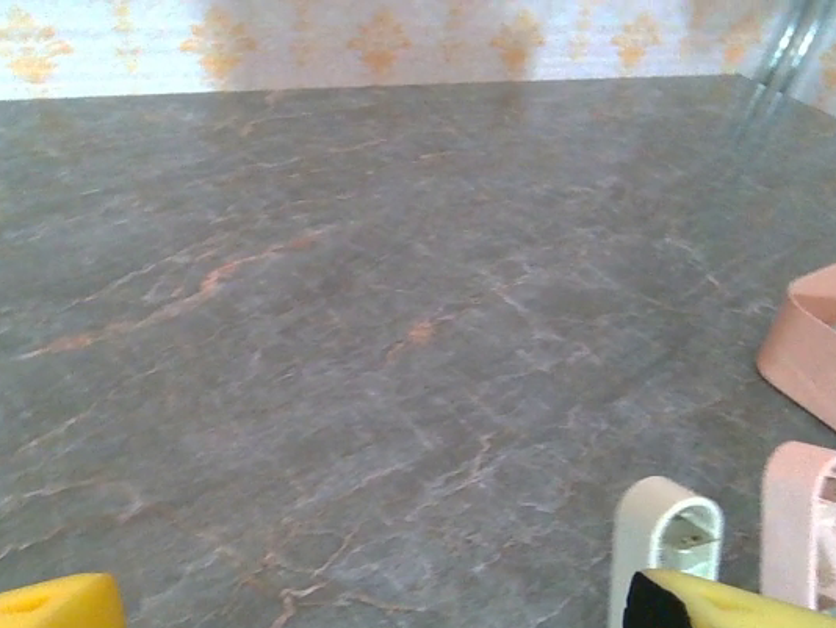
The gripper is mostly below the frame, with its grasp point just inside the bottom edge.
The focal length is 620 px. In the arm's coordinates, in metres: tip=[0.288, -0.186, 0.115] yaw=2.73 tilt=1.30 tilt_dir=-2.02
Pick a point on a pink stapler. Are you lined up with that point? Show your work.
Pink stapler: at (814, 351)
Where the gripper would land if it went straight down: below the picture
Error right in the picture ~ 0.209 m
Error up in the picture ~ 0.166 m
Picture right, in the arm's axes = (cos(yaw), sin(yaw)) = (cos(2.73), sin(2.73)) = (-0.916, 0.400)
Picture up, in the arm's axes = (-sin(yaw), cos(yaw)) = (-0.400, -0.916)
Move = error right * picture right + error up * picture up = 0.209 * (-0.916, 0.400) + 0.166 * (-0.400, -0.916) = (-0.258, -0.068) m
Goal = tip + move = (0.288, -0.186) + (-0.258, -0.068) = (0.030, -0.254) m
Length of the move = sqrt((-0.258)**2 + (-0.068)**2) = 0.267 m
Lined up (within 0.02 m)? 0.267 >= 0.02, so no
